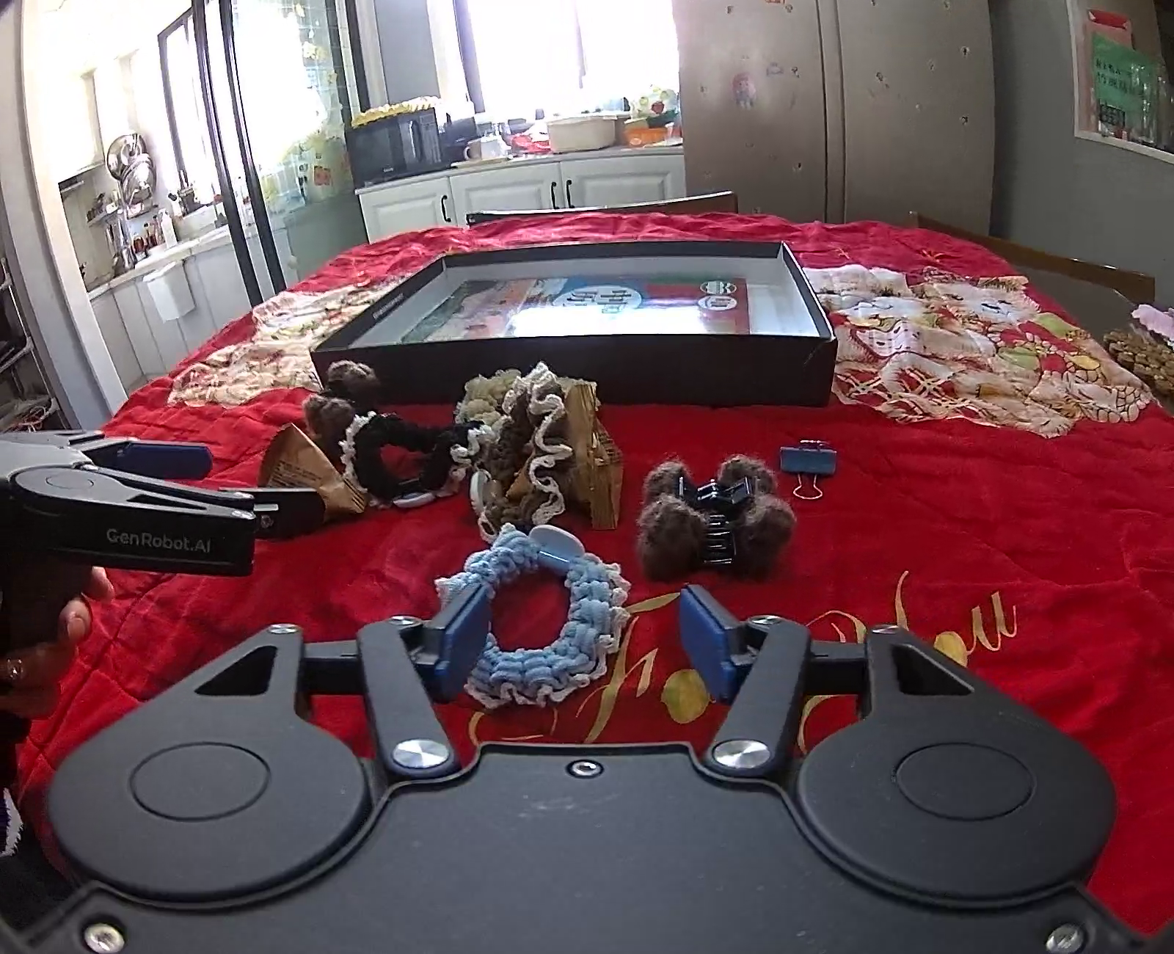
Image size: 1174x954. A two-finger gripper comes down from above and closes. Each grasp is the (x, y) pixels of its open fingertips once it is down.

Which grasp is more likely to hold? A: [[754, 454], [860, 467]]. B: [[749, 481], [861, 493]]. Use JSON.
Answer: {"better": "A", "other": "misses"}

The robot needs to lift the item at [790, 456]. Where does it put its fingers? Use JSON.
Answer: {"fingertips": [[762, 454], [851, 467]]}

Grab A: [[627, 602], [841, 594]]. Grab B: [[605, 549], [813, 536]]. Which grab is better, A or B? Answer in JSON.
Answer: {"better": "B", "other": "misses"}

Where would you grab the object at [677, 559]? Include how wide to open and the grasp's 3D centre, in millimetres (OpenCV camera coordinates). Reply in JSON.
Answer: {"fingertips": [[702, 480], [718, 588]], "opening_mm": 58, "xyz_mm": [47, 25, 201]}

